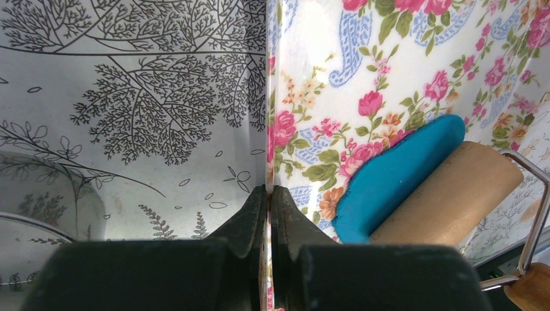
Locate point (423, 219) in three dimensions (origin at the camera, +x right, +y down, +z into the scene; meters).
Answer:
(0.091, 0.038, 0.171)

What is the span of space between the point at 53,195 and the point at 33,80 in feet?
0.135

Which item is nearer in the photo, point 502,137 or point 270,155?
point 270,155

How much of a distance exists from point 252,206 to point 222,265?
7.3cm

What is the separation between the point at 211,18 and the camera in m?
0.104

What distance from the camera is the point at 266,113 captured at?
0.130 meters

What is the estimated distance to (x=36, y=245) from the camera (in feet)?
0.389

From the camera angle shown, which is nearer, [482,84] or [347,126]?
[347,126]

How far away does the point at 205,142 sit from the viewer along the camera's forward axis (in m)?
0.127

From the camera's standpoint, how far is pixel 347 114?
14.8 centimetres

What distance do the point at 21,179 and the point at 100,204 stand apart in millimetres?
29

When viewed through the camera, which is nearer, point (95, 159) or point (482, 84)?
point (95, 159)

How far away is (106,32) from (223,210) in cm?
9.5

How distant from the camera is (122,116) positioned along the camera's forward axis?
10.8cm

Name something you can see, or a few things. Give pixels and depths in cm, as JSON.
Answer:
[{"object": "blue dough", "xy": [395, 168], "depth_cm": 17.9}, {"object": "flowered mat", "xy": [389, 52], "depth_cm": 13.9}]

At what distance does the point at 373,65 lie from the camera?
0.457 feet

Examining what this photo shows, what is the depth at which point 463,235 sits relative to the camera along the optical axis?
0.171 meters

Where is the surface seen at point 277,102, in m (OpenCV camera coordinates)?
(0.001, -0.026, 0.130)
